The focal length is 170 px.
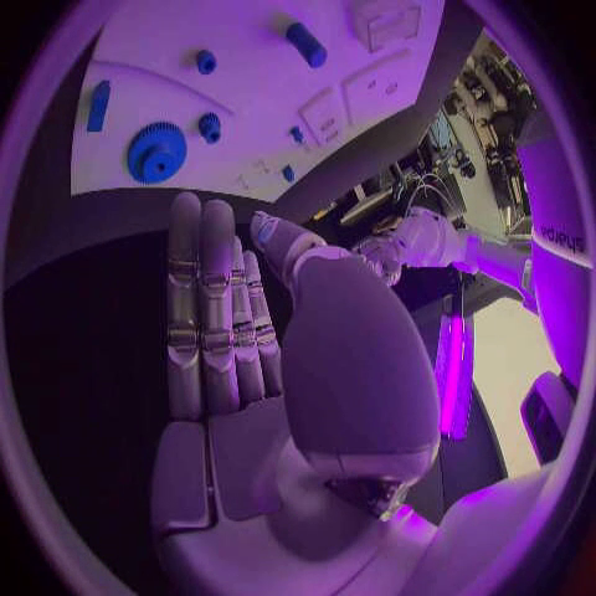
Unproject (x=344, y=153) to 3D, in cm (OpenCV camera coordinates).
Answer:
(12.3, -28.1, 33.9)

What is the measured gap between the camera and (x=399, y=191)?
1141mm

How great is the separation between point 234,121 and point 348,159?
345 millimetres

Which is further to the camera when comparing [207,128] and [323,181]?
[323,181]

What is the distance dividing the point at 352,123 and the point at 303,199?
0.28 metres

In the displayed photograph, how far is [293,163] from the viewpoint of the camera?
0.954 feet

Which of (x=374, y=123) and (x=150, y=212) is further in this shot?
(x=374, y=123)

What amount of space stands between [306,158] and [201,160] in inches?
8.21

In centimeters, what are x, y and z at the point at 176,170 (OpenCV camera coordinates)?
(-12.6, -10.9, 13.4)

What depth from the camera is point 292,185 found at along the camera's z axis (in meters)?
0.38

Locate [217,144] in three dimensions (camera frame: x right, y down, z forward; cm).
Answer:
(-9.3, -15.0, 16.0)

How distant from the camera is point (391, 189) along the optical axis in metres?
1.29

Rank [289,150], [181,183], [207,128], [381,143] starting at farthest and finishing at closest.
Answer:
[381,143] > [289,150] > [181,183] > [207,128]

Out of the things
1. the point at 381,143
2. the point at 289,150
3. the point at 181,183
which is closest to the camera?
the point at 181,183

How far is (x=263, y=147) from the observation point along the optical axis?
0.690 feet

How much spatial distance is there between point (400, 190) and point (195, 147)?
1.51 m

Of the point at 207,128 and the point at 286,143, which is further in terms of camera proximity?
the point at 286,143

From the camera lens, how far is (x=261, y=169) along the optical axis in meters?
0.26

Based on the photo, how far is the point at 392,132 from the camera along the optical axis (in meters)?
0.31

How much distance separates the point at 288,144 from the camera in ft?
0.76

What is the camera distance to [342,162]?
379 millimetres

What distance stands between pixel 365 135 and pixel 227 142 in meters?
0.31

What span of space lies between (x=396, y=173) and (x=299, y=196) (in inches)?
45.94
